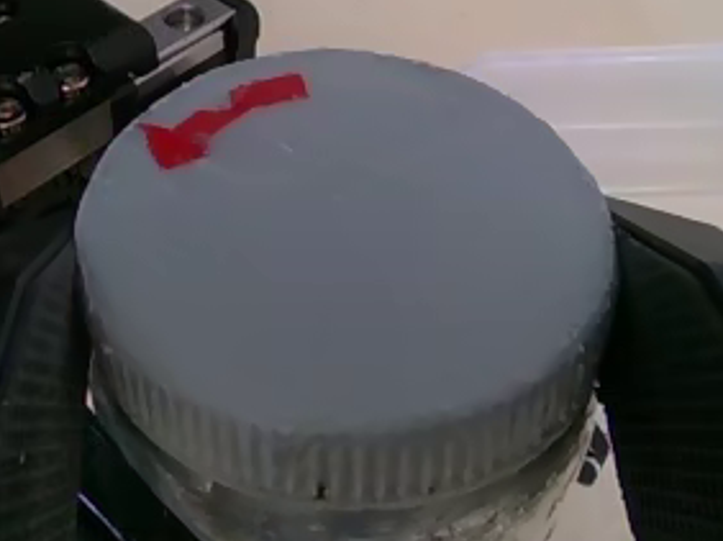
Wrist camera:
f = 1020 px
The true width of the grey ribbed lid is 4 cm.
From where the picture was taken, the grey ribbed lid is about 8 cm away.
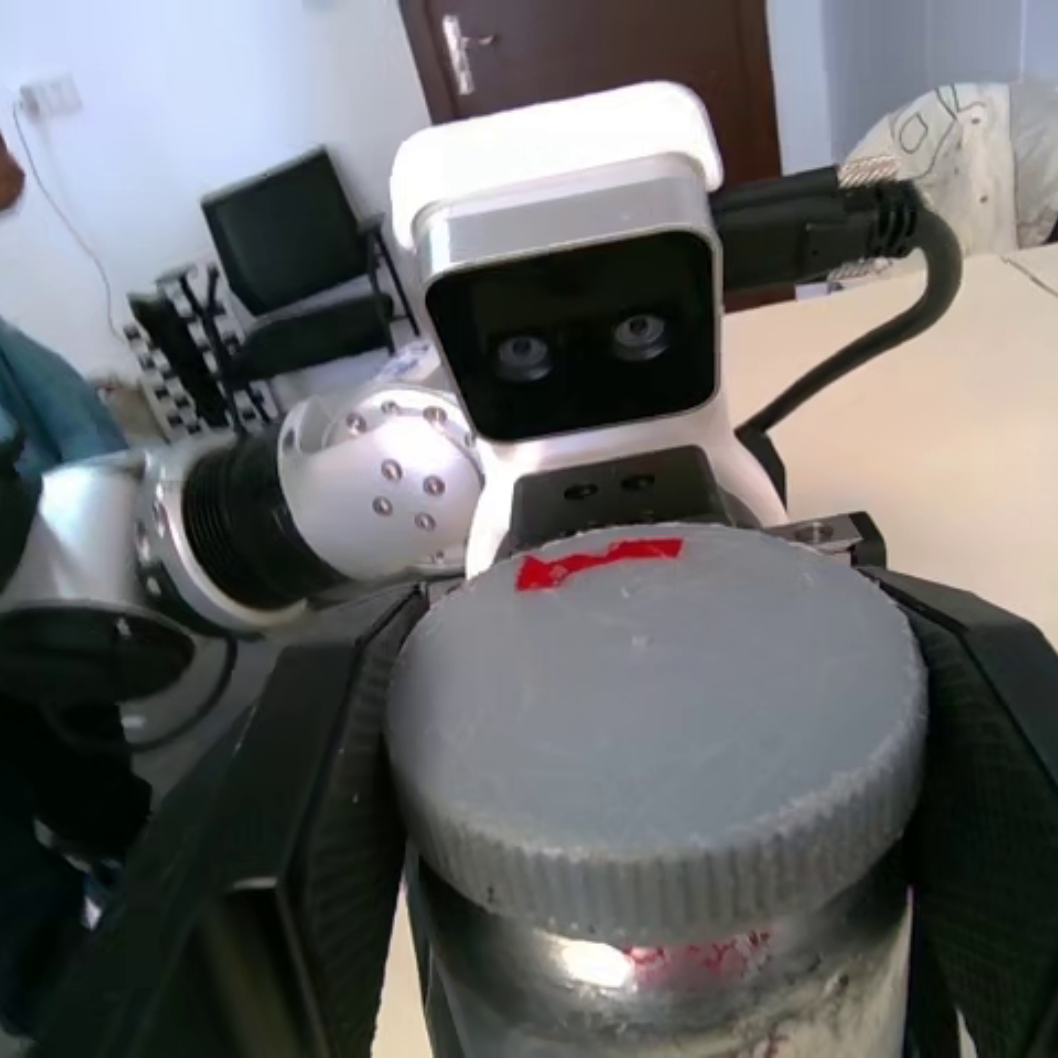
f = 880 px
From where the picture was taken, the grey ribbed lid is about 7 cm away.
